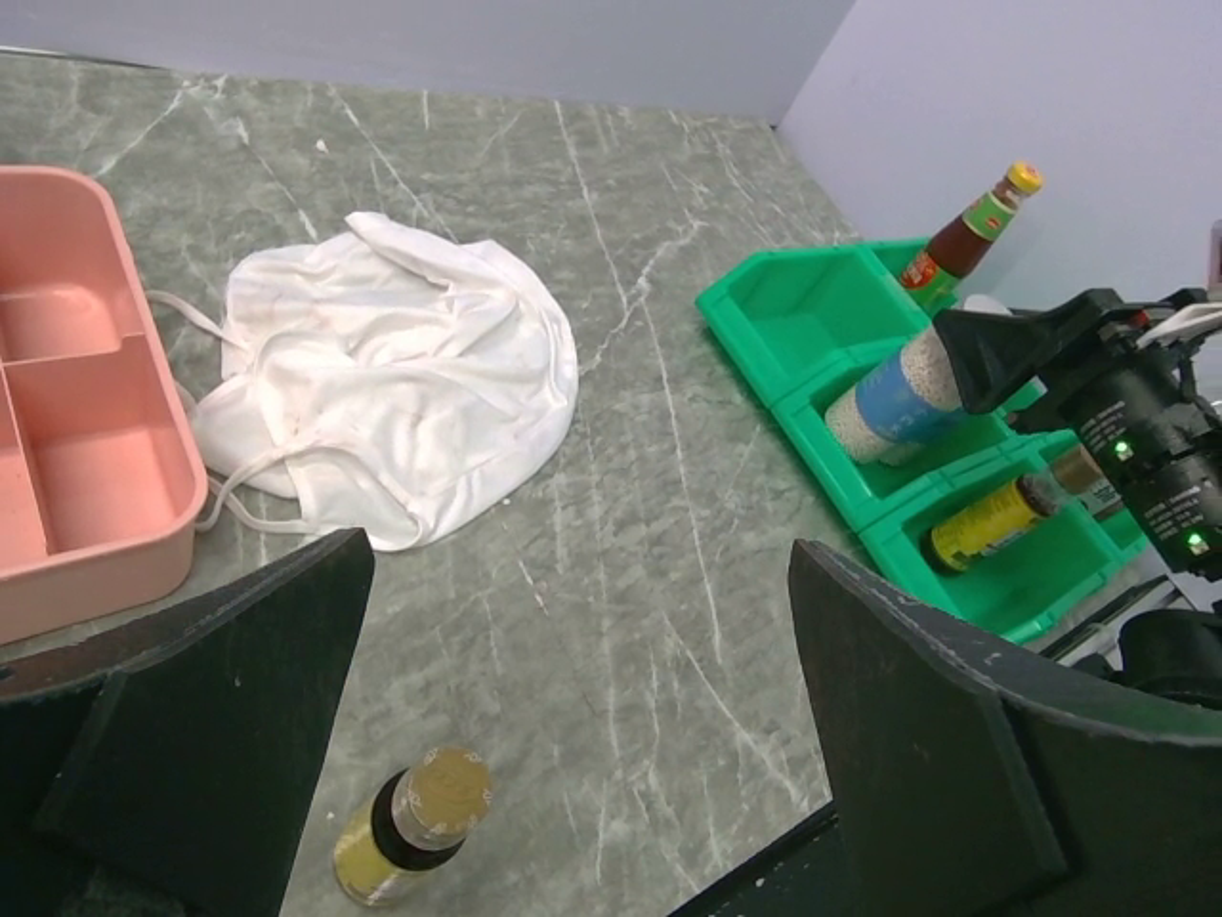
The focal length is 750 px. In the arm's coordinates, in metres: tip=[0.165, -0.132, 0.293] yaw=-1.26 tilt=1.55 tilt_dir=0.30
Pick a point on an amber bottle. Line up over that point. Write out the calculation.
Amber bottle: at (417, 828)
Going straight down, the gripper lands at: (432, 744)
Error right in the picture ≈ 0.000 m
Error up in the picture ≈ -0.025 m
Picture right, in the arm's axes = (cos(yaw), sin(yaw)) = (cos(-1.26), sin(-1.26)) = (0.306, -0.952)
Picture up, in the arm's axes = (-sin(yaw), cos(yaw)) = (0.952, 0.306)
Move = error right * picture right + error up * picture up = 0.000 * (0.306, -0.952) + (-0.025) * (0.952, 0.306) = (-0.024, -0.008) m
New position = tip + move = (0.165, -0.132) + (-0.024, -0.008) = (0.141, -0.140) m
Length of the move = sqrt((-0.024)^2 + (-0.008)^2) = 0.025 m
Lined up already (within 0.02 m)? 0.025 >= 0.02, so no
